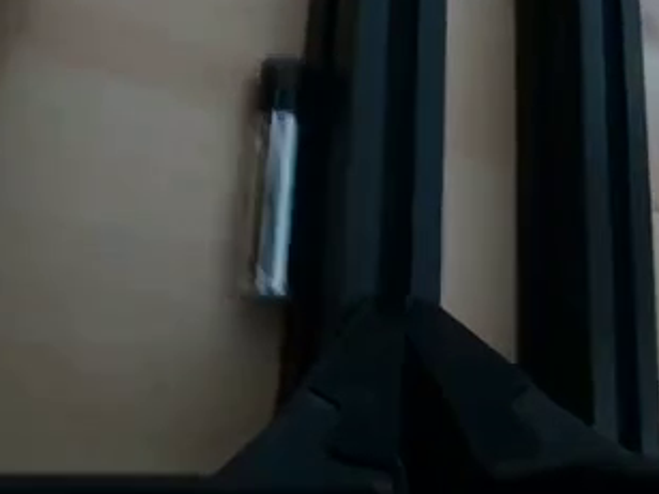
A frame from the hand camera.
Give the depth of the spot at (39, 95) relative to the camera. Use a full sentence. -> The camera's distance to the spot at (39, 95) comes out to 107 millimetres.
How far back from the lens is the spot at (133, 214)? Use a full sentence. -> The estimated depth of the spot at (133, 214) from the camera is 110 millimetres.
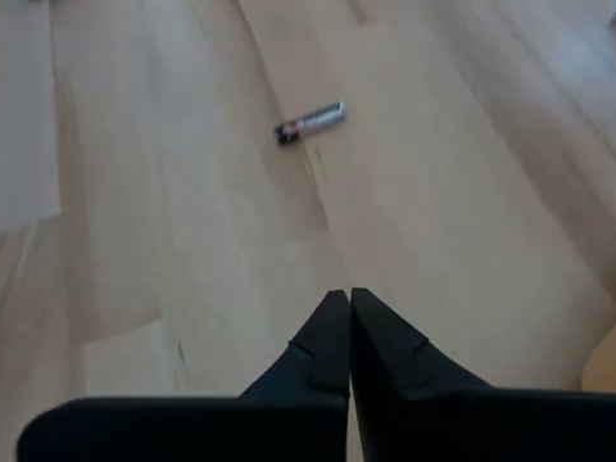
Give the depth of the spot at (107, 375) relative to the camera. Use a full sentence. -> The camera's distance to the spot at (107, 375) comes out to 189 millimetres.
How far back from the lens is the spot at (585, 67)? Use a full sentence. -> The estimated depth of the spot at (585, 67) from the camera is 256 millimetres.
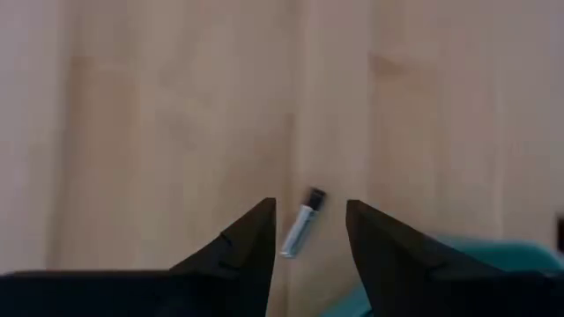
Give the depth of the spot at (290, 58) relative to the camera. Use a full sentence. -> The camera's distance to the spot at (290, 58) comes out to 178 millimetres.
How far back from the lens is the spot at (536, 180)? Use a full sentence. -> The estimated depth of the spot at (536, 180) from the camera is 190 millimetres.
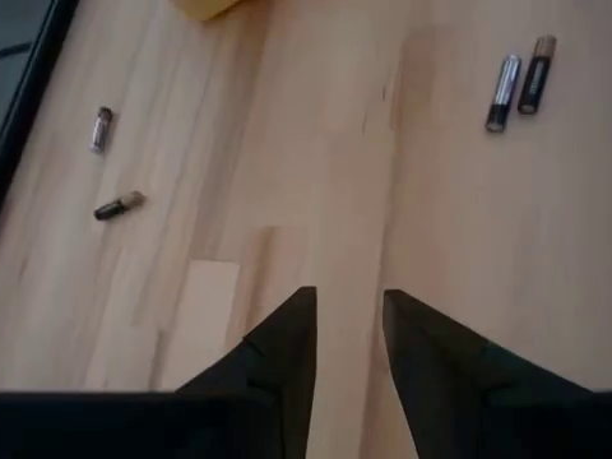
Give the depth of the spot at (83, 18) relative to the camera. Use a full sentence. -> The camera's distance to the spot at (83, 18) comes out to 456 millimetres.
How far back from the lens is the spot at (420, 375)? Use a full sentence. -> The estimated depth of the spot at (420, 375) from the camera is 79 millimetres.
